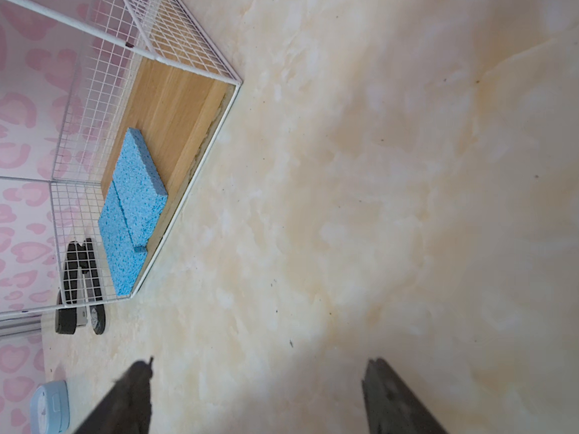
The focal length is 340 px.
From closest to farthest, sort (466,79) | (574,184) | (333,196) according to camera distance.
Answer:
(574,184) → (466,79) → (333,196)

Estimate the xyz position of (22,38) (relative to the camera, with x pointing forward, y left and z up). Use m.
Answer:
(0.411, 0.369, 0.231)

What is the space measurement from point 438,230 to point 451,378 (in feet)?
0.217

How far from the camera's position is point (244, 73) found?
0.920ft

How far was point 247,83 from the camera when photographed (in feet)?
0.912

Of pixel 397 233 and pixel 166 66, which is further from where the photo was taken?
pixel 166 66

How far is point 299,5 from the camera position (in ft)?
0.782

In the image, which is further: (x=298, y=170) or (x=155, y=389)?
(x=155, y=389)

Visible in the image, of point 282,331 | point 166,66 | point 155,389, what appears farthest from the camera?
point 155,389

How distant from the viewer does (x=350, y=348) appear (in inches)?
8.39

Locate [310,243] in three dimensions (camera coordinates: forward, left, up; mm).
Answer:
(234, -13, -16)

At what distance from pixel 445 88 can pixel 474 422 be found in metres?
0.149

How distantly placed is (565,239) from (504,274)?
0.026 m

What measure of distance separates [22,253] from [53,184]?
21.4cm

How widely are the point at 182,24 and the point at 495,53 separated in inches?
11.41

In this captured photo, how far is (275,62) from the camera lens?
0.836 ft

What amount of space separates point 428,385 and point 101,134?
1.913 ft

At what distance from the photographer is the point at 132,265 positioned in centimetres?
37.9

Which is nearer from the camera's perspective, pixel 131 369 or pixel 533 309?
pixel 131 369

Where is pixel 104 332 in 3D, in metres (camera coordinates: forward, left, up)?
(0.508, 0.287, -0.166)

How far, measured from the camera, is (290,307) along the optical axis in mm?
246

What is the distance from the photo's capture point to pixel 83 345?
58.1 centimetres

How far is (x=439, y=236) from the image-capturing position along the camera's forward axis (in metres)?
0.178
